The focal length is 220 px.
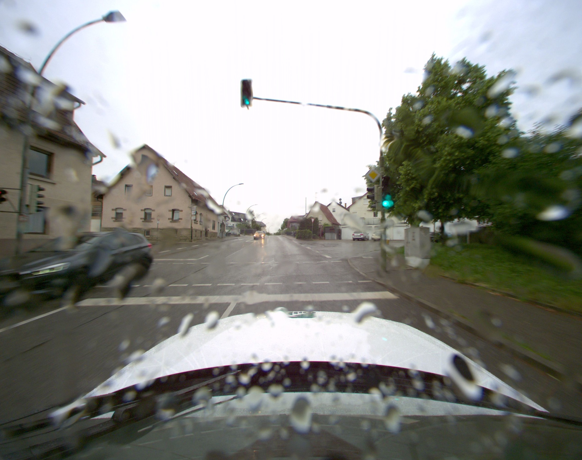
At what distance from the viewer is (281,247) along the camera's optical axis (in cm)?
1911

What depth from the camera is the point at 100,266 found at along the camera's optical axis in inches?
246

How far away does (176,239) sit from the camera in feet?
86.4

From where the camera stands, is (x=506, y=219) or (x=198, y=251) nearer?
(x=506, y=219)

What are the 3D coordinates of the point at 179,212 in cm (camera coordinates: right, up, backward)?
(-1684, 233, -3179)

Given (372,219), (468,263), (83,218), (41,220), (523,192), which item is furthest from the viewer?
(372,219)

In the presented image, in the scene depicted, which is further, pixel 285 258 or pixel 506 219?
pixel 285 258

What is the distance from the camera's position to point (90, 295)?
18.0 feet

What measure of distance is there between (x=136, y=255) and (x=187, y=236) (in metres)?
19.9

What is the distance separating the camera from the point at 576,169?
365cm

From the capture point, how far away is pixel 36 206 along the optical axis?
329 inches

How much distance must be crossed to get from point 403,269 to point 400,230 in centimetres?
3022

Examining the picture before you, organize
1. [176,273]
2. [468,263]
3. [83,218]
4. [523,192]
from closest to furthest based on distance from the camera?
1. [523,192]
2. [468,263]
3. [176,273]
4. [83,218]

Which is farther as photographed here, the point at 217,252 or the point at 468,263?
the point at 217,252

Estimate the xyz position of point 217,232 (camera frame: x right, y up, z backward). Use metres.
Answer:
(-14.04, -0.73, -39.17)

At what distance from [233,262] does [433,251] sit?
28.4 ft

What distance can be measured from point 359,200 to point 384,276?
125 feet

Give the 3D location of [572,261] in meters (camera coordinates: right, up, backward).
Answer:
(7.86, -0.91, -6.18)

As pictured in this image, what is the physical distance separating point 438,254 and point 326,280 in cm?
465

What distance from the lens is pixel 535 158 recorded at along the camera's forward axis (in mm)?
5217

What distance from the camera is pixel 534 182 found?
5.33 meters

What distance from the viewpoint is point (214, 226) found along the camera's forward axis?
37.9 m

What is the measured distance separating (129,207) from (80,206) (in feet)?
56.3
